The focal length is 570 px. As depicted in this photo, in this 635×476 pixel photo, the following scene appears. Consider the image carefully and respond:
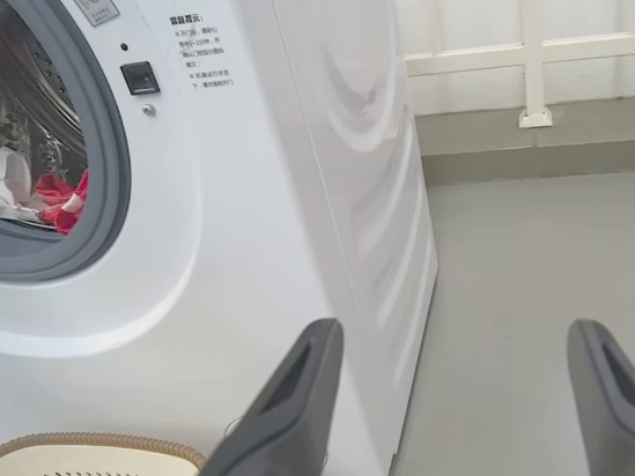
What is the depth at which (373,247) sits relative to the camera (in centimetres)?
61.9

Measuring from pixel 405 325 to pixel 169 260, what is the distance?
1.058ft

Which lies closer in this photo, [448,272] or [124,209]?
[124,209]

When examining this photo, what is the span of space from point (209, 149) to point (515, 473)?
0.47 meters

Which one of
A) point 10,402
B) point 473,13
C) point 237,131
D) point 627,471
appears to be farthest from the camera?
point 473,13

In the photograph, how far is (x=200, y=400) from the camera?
0.60m

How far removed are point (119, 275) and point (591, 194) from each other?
0.92 metres

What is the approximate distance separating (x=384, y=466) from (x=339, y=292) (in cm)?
23.0

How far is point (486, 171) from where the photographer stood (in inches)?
48.94

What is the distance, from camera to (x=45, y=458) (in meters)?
0.66

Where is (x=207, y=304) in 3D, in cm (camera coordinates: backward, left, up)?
(-52.6, 9.5, -6.0)

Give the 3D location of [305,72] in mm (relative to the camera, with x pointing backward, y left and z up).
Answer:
(-475, 8, 130)

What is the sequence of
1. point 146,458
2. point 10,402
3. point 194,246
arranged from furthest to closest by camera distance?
point 10,402, point 146,458, point 194,246

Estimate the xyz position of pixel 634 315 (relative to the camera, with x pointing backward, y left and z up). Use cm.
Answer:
(-76.2, -46.2, -11.3)

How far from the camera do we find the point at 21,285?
2.024ft

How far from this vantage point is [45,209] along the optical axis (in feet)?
2.15

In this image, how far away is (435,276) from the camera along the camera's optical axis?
98.2cm

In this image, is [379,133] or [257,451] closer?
[257,451]

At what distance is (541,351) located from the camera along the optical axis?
753mm

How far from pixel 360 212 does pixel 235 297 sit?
15.6 cm

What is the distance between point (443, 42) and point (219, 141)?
1034 mm

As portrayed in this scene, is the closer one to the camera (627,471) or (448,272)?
(627,471)

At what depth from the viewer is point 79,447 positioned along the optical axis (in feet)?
2.10
